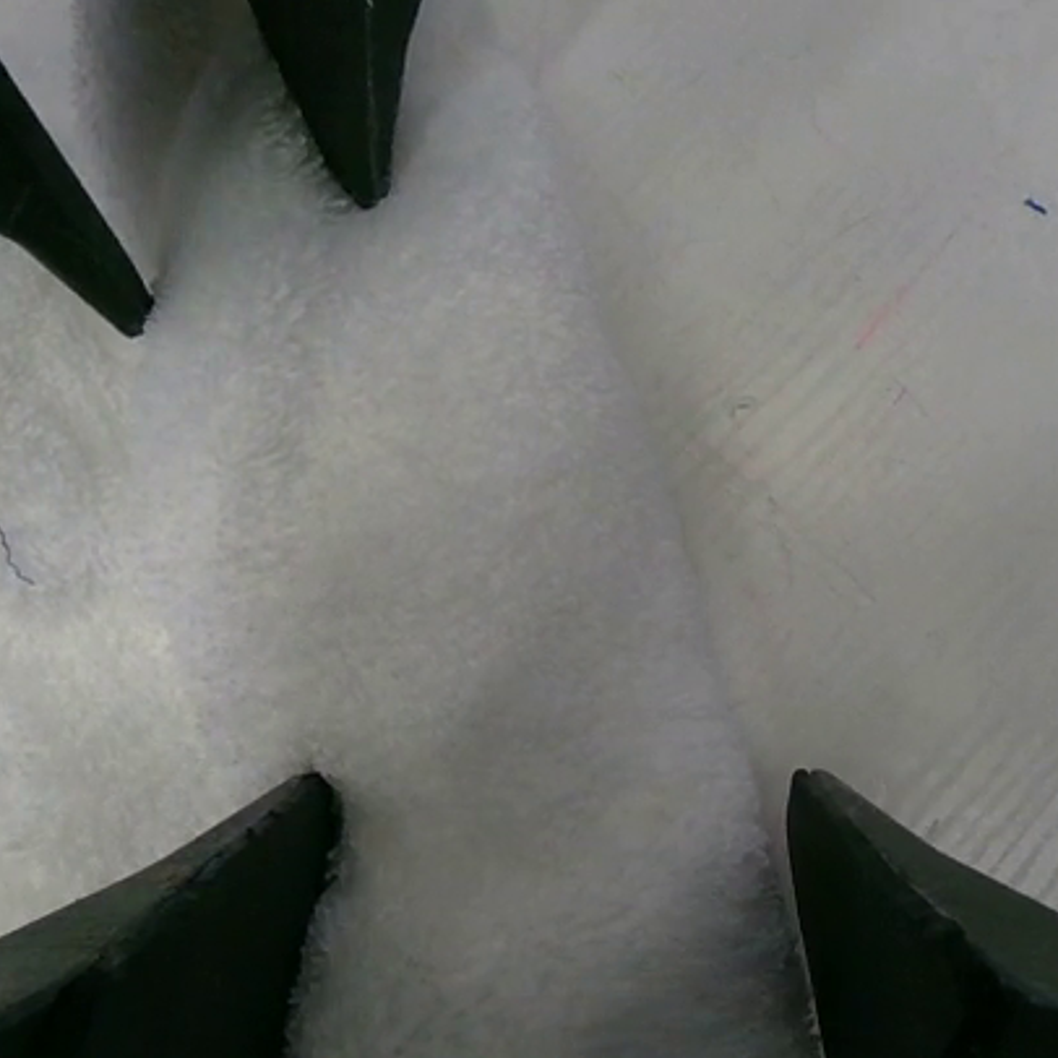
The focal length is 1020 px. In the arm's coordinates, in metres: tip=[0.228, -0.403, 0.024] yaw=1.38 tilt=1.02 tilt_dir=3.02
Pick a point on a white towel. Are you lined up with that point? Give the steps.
White towel: pixel (100, 585)
Where the gripper would land, going straight down: (562, 793)
Gap right in the image ≈ -0.066 m
Gap up in the image ≈ 0.030 m
Image right, in the arm's axes = (cos(yaw), sin(yaw)) = (cos(1.38), sin(1.38)) = (0.190, 0.982)
Image up, in the arm's axes = (-sin(yaw), cos(yaw)) = (-0.982, 0.190)
Move = gap right * image right + gap up * image up = -0.066 * (0.190, 0.982) + 0.030 * (-0.982, 0.190) = (-0.042, -0.059) m
New position = tip + move = (0.228, -0.403) + (-0.042, -0.059) = (0.186, -0.462) m
Length of the move = sqrt((-0.042)^2 + (-0.059)^2) = 0.072 m
Lined up (within 0.02 m)? 0.072 >= 0.02, so no
